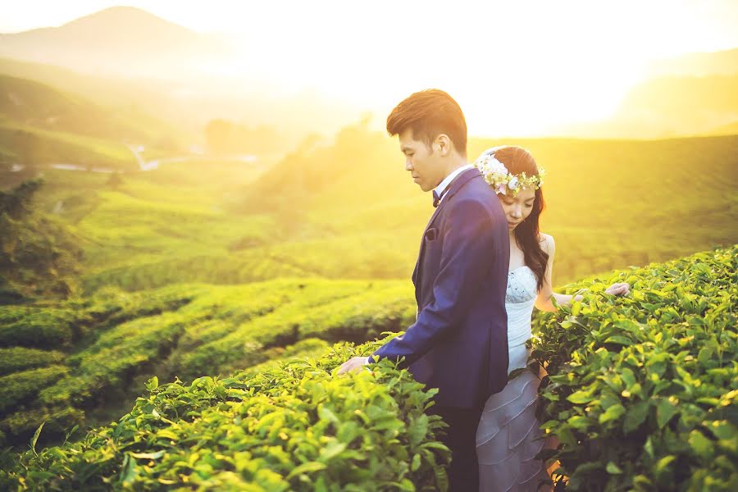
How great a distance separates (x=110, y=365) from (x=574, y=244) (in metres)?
12.5

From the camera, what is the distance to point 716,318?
7.83 ft

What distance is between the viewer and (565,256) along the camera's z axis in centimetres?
1209

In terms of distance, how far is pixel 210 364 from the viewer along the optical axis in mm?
7000

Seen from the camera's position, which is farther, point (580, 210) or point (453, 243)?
point (580, 210)

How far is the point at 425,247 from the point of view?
249cm

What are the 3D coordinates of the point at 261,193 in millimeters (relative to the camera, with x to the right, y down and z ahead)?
(-10715, -5214, 38969)

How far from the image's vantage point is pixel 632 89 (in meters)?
22.2

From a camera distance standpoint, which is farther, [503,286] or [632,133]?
[632,133]

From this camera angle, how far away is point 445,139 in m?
2.43

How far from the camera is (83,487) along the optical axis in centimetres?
183

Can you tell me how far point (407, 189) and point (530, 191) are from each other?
83.6 ft

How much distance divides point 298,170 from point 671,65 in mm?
29386

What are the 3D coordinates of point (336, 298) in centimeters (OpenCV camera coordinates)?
(-81, 132, 974)

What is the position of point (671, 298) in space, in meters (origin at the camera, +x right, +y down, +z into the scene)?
(2.19, 0.38, 2.83)

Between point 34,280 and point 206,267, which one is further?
point 206,267

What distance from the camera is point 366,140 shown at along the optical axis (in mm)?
39062

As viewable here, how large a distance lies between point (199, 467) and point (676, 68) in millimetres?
27327

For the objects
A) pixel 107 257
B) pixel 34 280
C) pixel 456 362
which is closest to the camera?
pixel 456 362

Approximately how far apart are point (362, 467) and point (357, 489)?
225 millimetres

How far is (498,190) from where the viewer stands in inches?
128

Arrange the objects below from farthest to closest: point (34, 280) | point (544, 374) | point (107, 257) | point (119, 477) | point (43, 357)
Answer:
point (107, 257) → point (34, 280) → point (43, 357) → point (544, 374) → point (119, 477)

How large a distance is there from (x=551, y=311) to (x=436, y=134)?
2.00 metres
